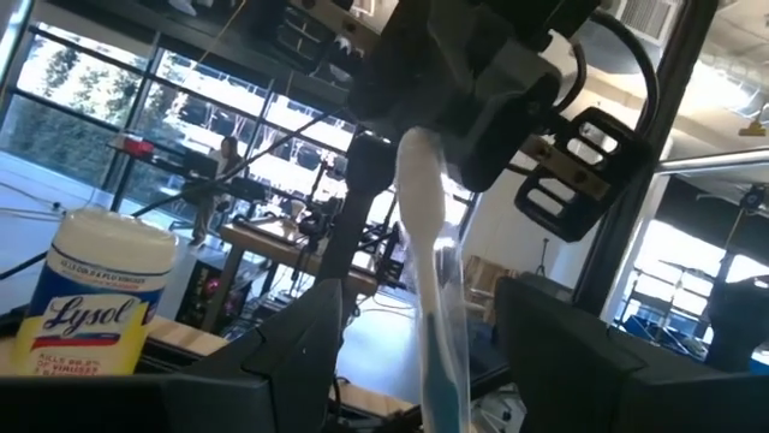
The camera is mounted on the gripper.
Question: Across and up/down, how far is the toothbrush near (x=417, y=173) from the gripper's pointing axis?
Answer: Left: 0.001 m and up: 0.028 m.

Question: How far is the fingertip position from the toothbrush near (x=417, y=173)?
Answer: Around 0.035 m.

